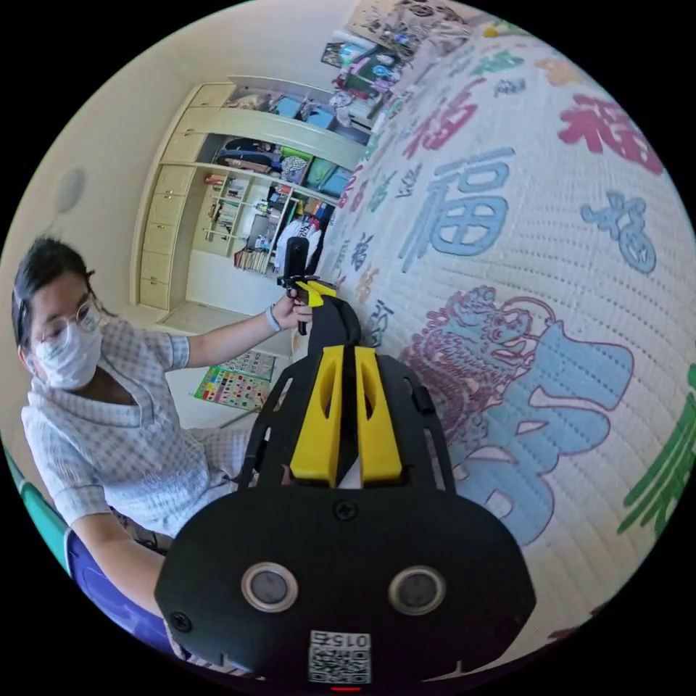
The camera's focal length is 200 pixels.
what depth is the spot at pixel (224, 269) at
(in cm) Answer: It's roughly 244.4 centimeters from the lens.
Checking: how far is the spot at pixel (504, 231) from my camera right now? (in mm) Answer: Roughly 113 millimeters.
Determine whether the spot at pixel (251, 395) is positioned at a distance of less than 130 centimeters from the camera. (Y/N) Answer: N.
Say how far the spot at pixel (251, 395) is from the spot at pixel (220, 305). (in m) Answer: Approximately 1.820 meters.
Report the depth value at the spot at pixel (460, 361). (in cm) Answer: The depth is 13.8 centimeters.
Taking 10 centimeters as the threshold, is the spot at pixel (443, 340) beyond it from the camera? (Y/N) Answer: Y.
